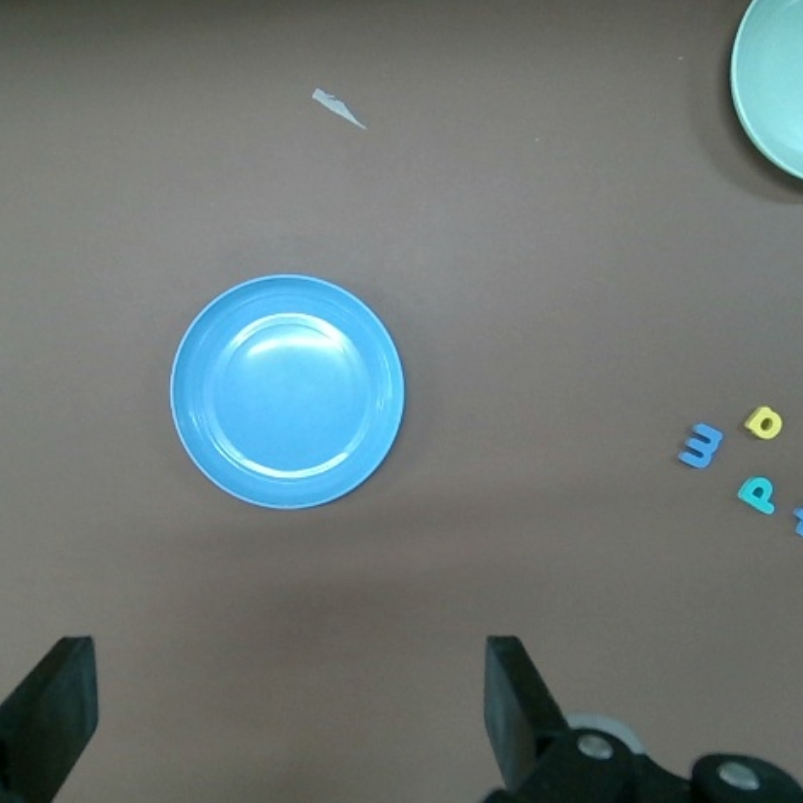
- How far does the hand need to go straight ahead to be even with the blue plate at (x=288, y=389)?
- 0.416 metres
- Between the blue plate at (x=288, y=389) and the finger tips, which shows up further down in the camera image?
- the finger tips
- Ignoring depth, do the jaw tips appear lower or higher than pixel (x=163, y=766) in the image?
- higher
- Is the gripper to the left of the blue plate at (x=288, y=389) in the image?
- no
